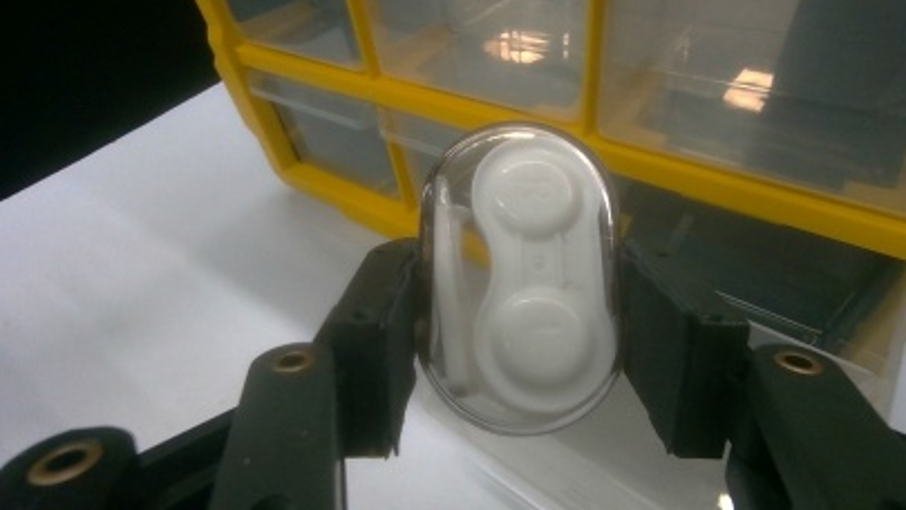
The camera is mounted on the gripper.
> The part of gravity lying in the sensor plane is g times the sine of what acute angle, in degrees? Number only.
42
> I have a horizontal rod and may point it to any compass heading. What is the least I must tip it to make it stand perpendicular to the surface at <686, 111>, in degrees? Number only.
4
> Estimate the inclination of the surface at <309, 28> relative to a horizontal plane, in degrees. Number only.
52
